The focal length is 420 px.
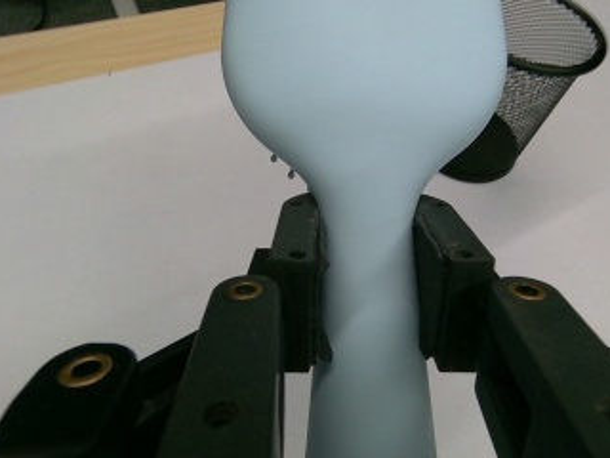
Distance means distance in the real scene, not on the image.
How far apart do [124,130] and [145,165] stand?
35 mm

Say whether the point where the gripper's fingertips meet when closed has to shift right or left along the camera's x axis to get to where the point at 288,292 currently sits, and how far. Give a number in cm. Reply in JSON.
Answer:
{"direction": "left", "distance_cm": 2.1}

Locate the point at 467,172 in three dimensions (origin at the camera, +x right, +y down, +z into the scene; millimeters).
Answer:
(113, -39, 279)

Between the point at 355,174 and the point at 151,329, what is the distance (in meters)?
0.176

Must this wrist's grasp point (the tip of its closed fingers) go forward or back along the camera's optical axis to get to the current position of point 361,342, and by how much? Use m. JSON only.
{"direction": "back", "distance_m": 0.029}

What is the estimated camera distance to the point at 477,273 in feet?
0.235

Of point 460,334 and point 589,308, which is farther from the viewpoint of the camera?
point 589,308

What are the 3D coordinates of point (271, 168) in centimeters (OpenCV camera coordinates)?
(-2.2, -4.0, 28.0)

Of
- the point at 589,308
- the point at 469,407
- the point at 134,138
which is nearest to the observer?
the point at 469,407

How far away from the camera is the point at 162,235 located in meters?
0.248

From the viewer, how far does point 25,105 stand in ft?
0.963

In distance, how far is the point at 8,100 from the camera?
11.63 inches

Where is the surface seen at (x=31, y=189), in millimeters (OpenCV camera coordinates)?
(-162, -23, 258)

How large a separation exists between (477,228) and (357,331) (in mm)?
211

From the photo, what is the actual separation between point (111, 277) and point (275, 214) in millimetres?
97

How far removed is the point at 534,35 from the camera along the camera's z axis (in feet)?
0.833

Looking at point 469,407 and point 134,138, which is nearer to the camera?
point 469,407

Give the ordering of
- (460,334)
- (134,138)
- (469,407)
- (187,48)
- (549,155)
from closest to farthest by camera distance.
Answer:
(460,334) < (469,407) < (134,138) < (549,155) < (187,48)

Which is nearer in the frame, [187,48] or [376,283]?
[376,283]

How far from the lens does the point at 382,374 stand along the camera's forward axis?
0.262 ft

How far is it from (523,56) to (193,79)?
236 millimetres

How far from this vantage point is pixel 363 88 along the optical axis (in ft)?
0.245

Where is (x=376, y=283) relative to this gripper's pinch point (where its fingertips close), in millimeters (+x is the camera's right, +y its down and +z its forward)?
(-4, 9, -26)

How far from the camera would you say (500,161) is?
27.0cm

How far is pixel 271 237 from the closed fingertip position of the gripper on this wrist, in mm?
146

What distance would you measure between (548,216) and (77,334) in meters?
0.295

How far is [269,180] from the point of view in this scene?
0.274 m
